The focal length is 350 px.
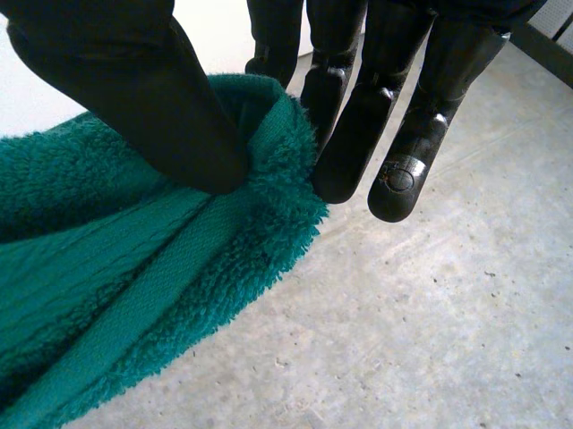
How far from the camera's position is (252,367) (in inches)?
27.48

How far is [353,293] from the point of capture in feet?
2.553

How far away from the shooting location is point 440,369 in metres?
0.713

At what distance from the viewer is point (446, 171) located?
3.118 feet

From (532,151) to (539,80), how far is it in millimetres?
321

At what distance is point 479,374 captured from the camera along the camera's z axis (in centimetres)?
71.1

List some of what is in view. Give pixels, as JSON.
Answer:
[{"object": "towel", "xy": [117, 269]}]

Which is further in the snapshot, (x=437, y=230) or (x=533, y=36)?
(x=533, y=36)

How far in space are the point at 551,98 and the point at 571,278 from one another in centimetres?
61.5

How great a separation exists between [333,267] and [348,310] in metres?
0.100

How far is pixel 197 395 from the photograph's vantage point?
2.198ft

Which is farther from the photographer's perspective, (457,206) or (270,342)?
(457,206)

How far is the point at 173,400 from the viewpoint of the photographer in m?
0.663

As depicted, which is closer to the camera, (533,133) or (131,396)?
(131,396)

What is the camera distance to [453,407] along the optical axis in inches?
26.80

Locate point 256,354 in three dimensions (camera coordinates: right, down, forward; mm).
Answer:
(-54, 289, 710)

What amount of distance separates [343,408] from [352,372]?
6.9 centimetres

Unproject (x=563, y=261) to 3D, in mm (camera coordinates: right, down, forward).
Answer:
(677, 121, 843)
